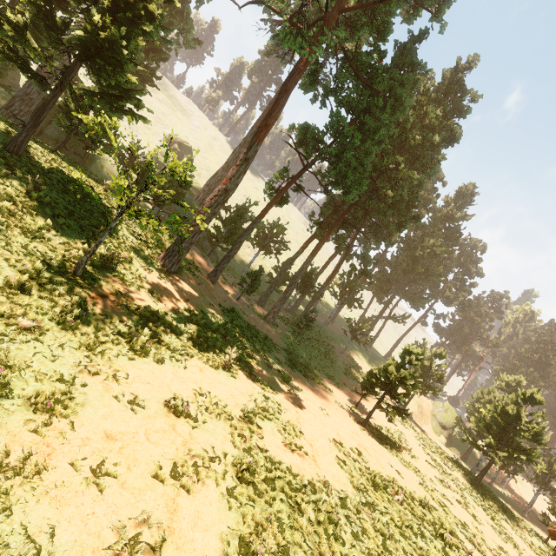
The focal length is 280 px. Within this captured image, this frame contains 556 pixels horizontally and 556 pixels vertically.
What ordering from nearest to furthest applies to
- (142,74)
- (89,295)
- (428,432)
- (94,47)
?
(89,295) < (94,47) < (142,74) < (428,432)

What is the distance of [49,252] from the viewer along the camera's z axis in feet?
30.1

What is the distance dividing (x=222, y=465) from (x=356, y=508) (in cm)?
417

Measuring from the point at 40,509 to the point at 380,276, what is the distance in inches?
1831

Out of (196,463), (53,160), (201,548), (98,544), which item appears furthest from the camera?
(53,160)

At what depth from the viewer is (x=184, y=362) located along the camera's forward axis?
966cm

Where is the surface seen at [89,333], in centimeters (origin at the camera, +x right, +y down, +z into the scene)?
(-516, 151, 763)

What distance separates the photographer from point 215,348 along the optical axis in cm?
1219

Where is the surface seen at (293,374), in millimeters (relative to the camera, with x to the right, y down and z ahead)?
(988, 6294, 18062)

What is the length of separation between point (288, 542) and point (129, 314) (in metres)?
7.95

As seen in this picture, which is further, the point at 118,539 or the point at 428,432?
the point at 428,432

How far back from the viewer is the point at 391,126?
22.6m

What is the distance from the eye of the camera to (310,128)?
22406 mm

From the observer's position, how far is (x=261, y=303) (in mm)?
31047

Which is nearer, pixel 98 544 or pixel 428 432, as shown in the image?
pixel 98 544

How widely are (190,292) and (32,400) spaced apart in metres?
11.0

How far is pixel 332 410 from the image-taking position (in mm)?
16469

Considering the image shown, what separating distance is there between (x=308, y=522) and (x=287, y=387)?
24.8ft

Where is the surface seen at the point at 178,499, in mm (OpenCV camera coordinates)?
(-1701, 3796, 4754)

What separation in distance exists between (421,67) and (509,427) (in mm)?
29311

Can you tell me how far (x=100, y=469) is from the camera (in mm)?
4441

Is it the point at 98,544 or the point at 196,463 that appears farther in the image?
the point at 196,463

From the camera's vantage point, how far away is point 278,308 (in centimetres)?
2680
